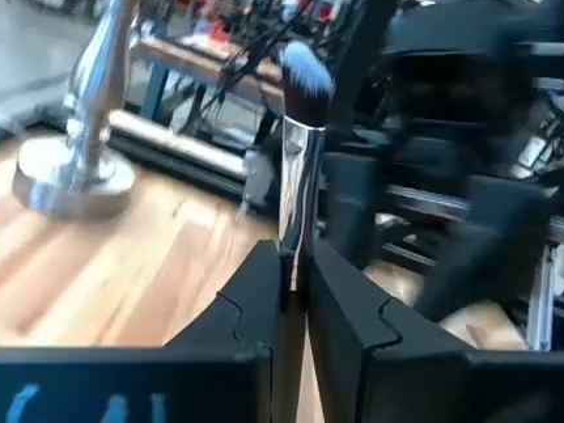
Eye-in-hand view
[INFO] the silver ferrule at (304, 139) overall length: 3.3 centimeters
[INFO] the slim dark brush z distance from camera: 8.5 centimeters
